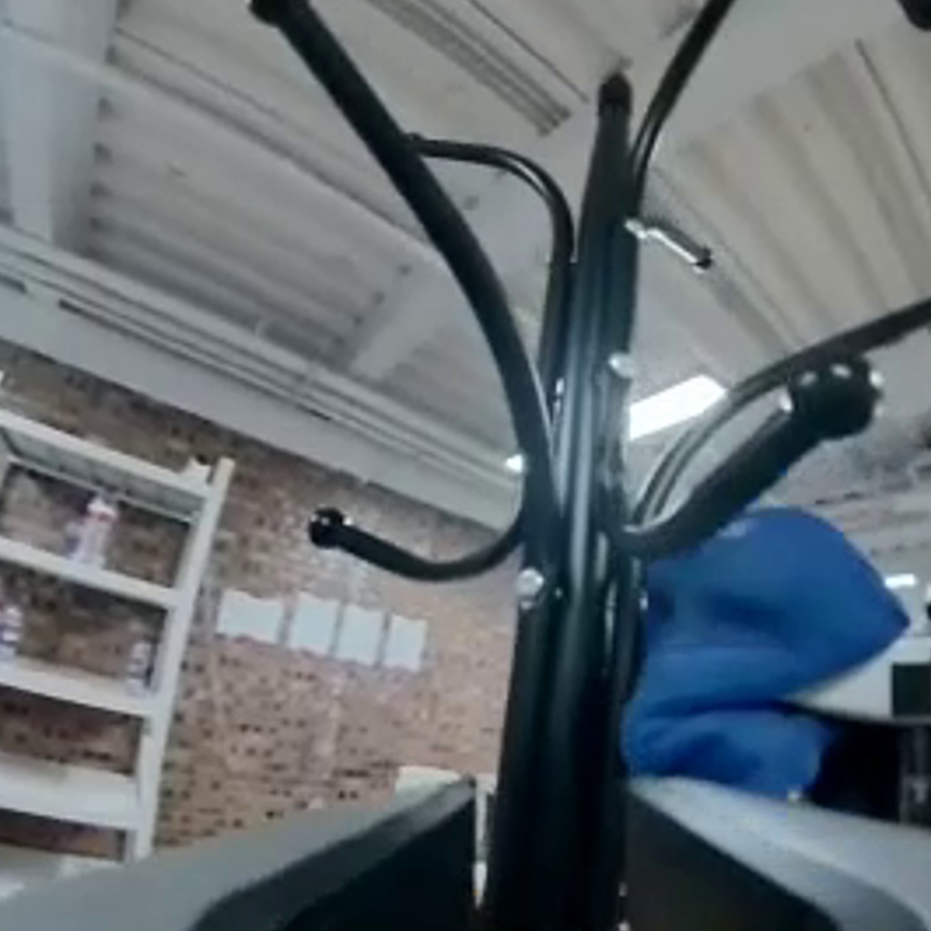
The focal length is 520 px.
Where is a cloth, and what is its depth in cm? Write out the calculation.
Position in the image: (768, 610)
Edges: (646, 631), (854, 664)
Span in pixels = √((854 − 646)² + (664 − 631)²) = 211 px
Physical span ≈ 7.6 cm
Distance from the camera = focal length × physical span / span in pixels = 520 × 7.6 / 211 = 18.7 cm
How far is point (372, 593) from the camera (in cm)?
275.3
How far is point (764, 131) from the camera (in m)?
1.29
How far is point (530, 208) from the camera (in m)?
1.48
